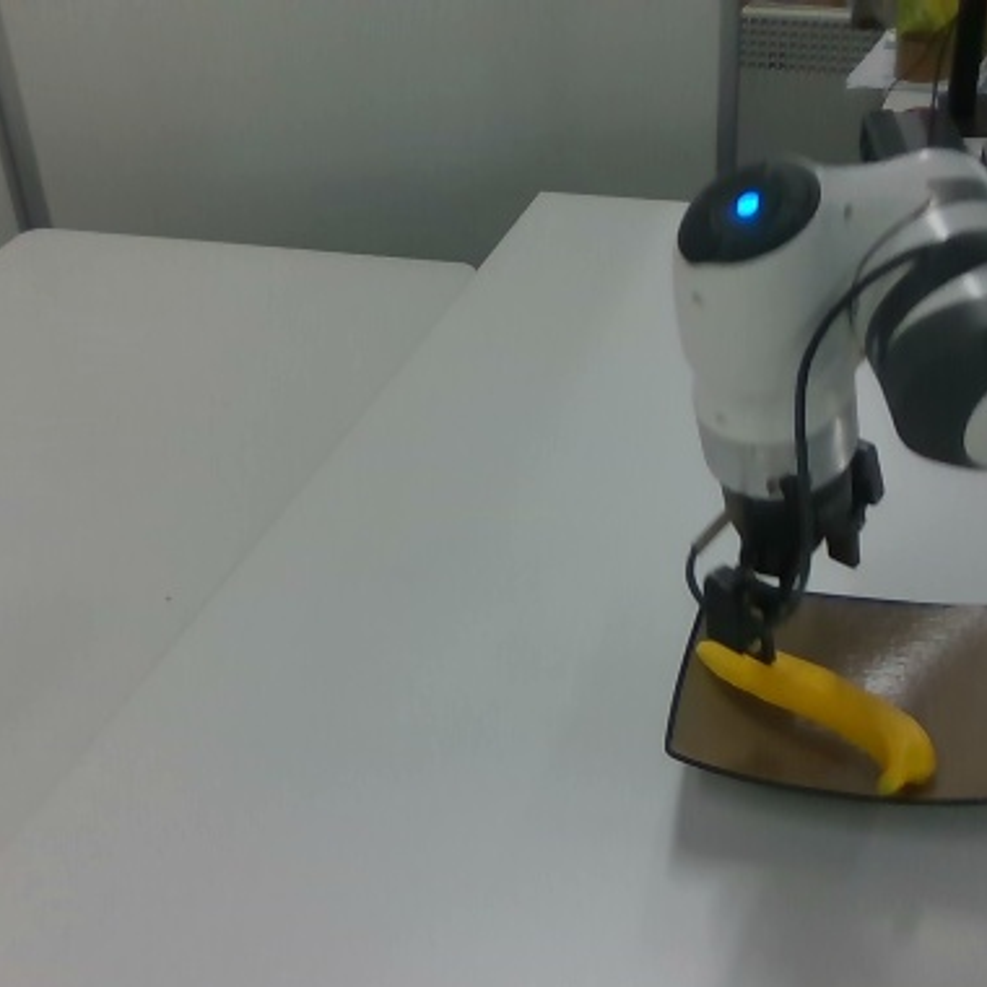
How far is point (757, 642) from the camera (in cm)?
99.7
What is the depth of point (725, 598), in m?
0.94
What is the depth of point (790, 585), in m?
0.97
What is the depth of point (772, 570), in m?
0.95
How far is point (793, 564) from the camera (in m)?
0.96
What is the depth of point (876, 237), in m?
0.78
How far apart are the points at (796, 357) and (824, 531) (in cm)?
15.8
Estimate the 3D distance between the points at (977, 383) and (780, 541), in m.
0.21
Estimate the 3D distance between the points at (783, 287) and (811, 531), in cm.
19.7
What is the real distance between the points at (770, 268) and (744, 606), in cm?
25.1
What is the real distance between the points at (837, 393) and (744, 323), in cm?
9.0
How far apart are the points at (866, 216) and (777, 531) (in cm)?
20.7
